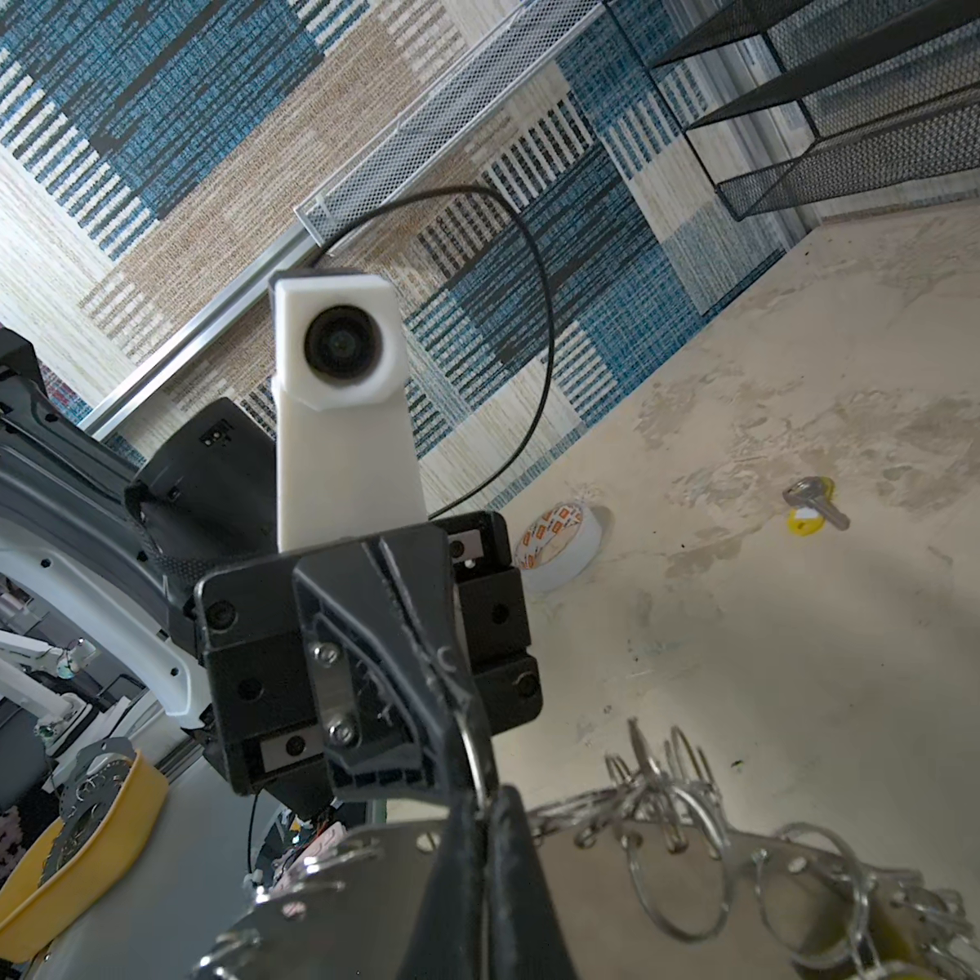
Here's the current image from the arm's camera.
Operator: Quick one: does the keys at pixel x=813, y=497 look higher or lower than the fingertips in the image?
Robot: higher
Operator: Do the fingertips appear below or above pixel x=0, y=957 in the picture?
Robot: above
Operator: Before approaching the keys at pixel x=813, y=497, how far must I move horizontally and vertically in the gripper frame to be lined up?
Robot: right 0.224 m and down 0.086 m
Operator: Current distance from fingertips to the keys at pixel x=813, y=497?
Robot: about 0.353 m
